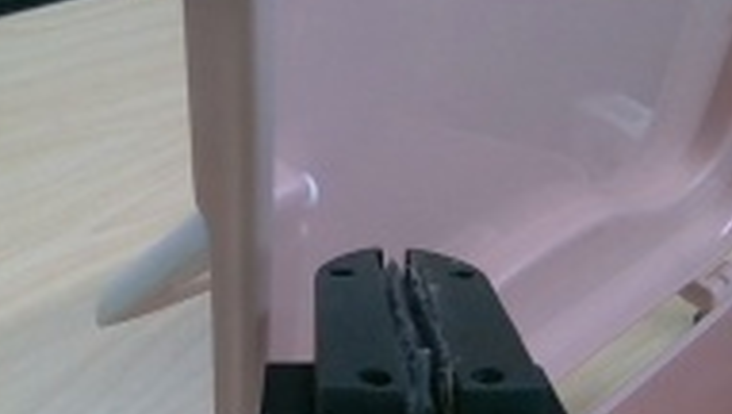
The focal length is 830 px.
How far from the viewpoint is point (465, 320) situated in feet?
0.309

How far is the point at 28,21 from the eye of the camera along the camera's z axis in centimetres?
48.7

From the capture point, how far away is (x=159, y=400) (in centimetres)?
33.0

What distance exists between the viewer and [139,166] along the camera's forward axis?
0.423m

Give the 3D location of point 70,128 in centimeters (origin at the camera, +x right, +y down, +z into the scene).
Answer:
(-15.4, -4.1, 43.2)

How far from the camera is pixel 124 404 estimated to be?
1.066 ft

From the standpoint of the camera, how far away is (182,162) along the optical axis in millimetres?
433

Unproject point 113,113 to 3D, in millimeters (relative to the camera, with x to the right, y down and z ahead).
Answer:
(-137, -50, 448)

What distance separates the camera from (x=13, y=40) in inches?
18.52

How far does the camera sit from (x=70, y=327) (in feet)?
1.128

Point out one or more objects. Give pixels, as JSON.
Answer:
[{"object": "lid", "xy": [546, 51]}]
